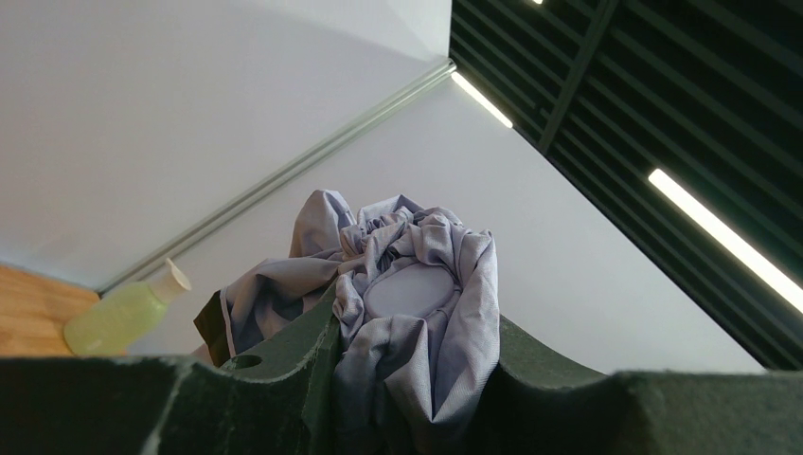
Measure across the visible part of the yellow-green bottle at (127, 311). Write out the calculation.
Real size: about 8.3 cm
Opposite edges: (113, 291), (143, 334)
Size in the image = sqrt((143 - 113)^2 + (334 - 291)^2) = 52 px
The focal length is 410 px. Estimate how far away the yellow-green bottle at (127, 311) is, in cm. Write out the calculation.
Distance from the camera = focal length * real size / size in the image = 410 * 8.3 / 52 = 65.4 cm
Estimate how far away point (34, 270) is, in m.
0.679
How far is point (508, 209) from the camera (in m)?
0.886
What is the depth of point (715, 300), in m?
2.288
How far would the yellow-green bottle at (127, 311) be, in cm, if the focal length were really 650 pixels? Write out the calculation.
Distance from the camera = focal length * real size / size in the image = 650 * 8.3 / 52 = 103.8 cm
